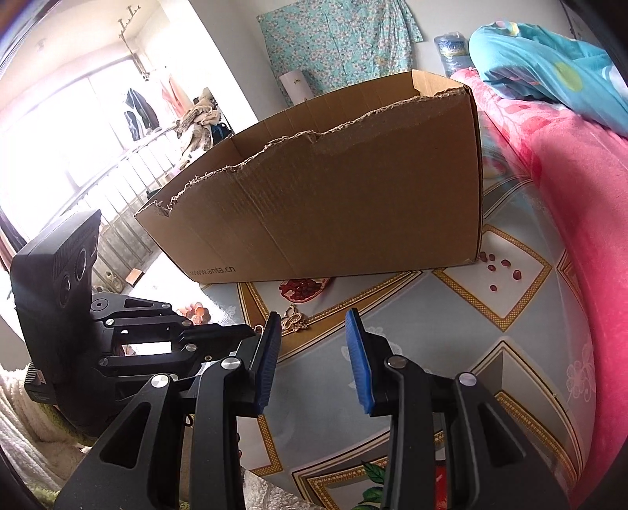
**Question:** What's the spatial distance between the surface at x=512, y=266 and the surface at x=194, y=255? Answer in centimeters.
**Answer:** ~27.1cm

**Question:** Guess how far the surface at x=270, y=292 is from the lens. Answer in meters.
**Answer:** Around 0.207m.

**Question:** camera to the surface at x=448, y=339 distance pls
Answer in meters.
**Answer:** The camera is 0.115m from the surface at x=448, y=339.

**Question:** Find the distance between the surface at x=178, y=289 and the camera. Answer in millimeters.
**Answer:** About 286mm from the camera.

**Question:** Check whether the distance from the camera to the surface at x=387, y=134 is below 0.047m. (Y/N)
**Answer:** N

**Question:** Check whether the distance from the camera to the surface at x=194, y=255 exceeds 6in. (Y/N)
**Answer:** Y

